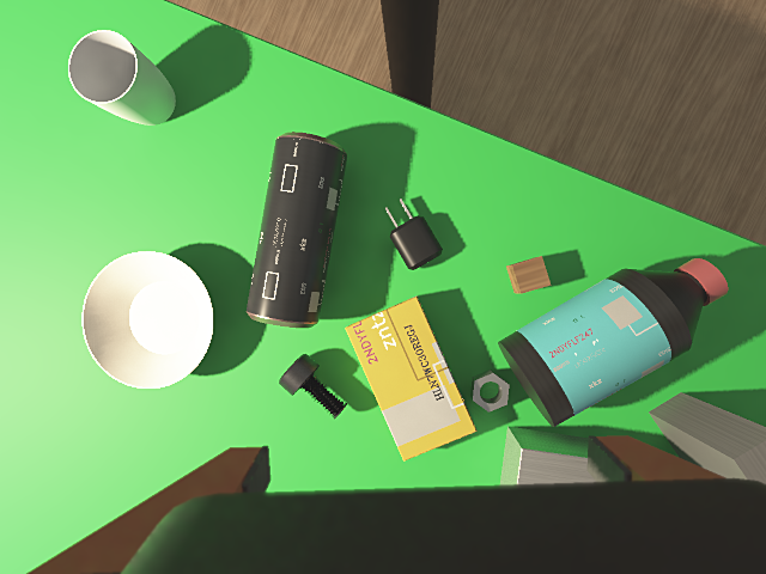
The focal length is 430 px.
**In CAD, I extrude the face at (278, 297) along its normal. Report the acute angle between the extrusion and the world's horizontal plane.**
85 degrees

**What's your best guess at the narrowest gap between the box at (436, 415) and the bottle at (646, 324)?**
4 centimetres

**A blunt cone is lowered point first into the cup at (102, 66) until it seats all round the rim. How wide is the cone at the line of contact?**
5 centimetres

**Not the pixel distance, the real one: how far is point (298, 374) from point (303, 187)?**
13 centimetres

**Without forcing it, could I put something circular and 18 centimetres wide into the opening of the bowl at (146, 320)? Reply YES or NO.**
NO

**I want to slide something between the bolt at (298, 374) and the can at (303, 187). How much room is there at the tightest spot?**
2 centimetres

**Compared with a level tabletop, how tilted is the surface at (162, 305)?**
0 degrees

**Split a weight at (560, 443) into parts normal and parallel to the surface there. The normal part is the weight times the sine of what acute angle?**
0 degrees

